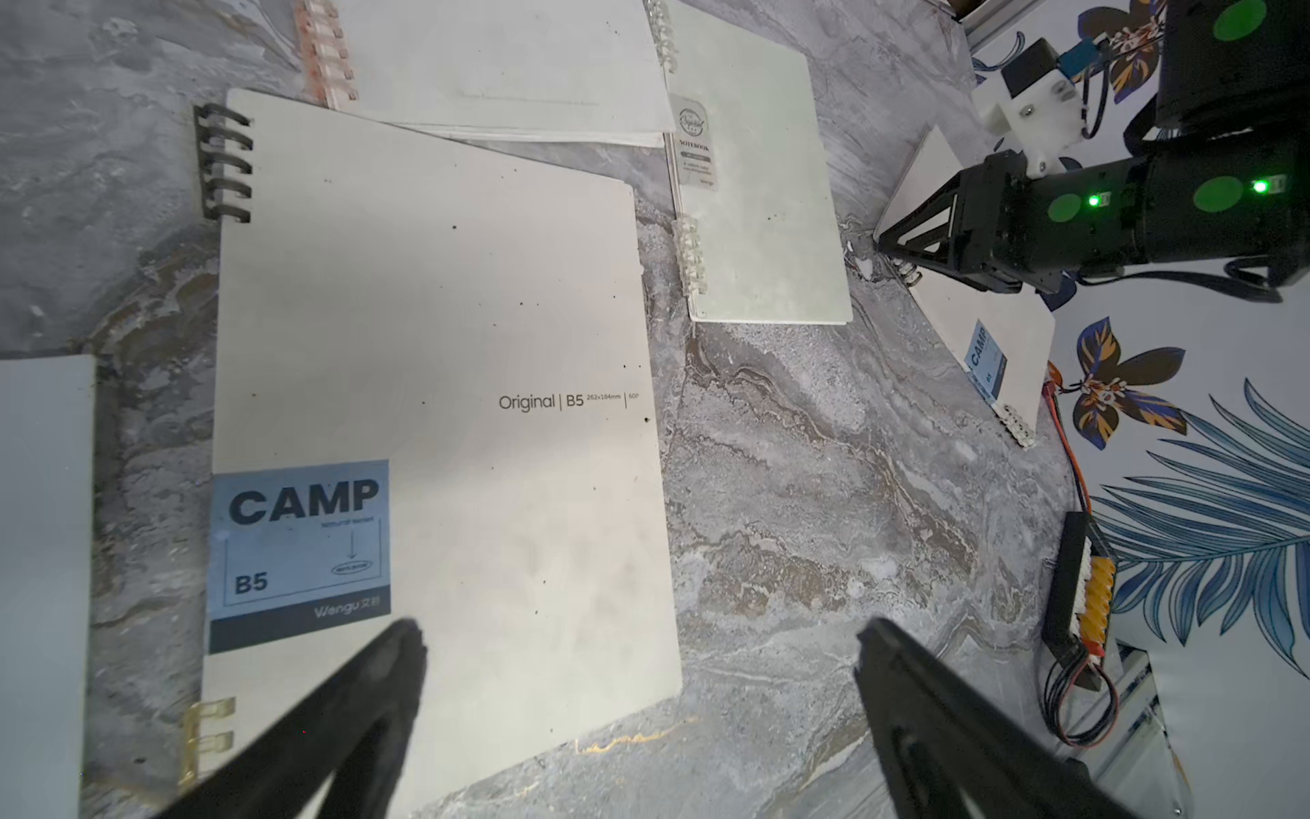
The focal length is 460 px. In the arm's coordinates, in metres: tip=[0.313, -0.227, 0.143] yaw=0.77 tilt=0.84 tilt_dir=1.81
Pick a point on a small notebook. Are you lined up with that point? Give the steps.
Small notebook: at (766, 211)
Where the gripper would land if lowered straight down: (504, 570)
Offset right in the picture ≈ 0.170 m
Offset up in the picture ≈ 0.218 m
Picture right, in the arm's axes = (cos(yaw), sin(yaw)) = (cos(0.77), sin(0.77)) = (0.718, 0.696)
Picture up, in the arm's axes = (-sin(yaw), cos(yaw)) = (-0.696, 0.718)
Move = offset right × picture right + offset up × picture up = 0.170 × (0.718, 0.696) + 0.218 × (-0.696, 0.718) = (-0.030, 0.275) m
New position = tip + move = (0.313, -0.227) + (-0.030, 0.275) = (0.283, 0.048) m
Length of the move = √((-0.030)² + 0.275²) = 0.277 m
Lined up (within 0.02 m)? 0.277 ≥ 0.02, so no
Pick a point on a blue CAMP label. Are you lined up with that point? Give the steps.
Blue CAMP label: at (303, 553)
Where the gripper would land if lowered straight down: (504, 570)
Offset right in the picture ≈ -0.076 m
Offset up in the picture ≈ 0.011 m
Picture right, in the arm's axes = (cos(yaw), sin(yaw)) = (cos(0.77), sin(0.77)) = (0.718, 0.696)
Picture up, in the arm's axes = (-sin(yaw), cos(yaw)) = (-0.696, 0.718)
Move = offset right × picture right + offset up × picture up = -0.076 × (0.718, 0.696) + 0.011 × (-0.696, 0.718) = (-0.062, -0.045) m
New position = tip + move = (0.313, -0.227) + (-0.062, -0.045) = (0.251, -0.272) m
Length of the move = √((-0.062)² + (-0.045)²) = 0.077 m
Lined up (within 0.02 m)? 0.077 ≥ 0.02, so no
